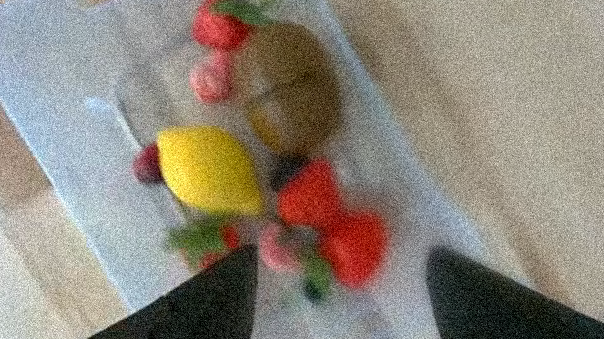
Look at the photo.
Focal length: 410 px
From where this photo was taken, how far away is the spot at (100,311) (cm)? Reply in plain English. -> It's about 24.9 centimeters away.
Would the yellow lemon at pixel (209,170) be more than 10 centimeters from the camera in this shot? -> yes
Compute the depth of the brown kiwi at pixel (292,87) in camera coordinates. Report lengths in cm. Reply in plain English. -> About 19.2 centimeters.
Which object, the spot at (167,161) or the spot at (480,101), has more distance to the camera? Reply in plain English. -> The more distant is the spot at (480,101).
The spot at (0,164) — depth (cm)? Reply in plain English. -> 24.9 centimeters from the camera.
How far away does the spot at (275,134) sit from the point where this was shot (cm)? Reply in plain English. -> Somewhere near 20.1 centimeters.
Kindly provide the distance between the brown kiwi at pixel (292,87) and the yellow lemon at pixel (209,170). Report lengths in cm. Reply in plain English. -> About 5.9 centimeters, straight-line.
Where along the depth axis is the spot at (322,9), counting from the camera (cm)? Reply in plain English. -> Its depth is about 24.1 centimeters.
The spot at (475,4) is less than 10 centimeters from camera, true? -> no
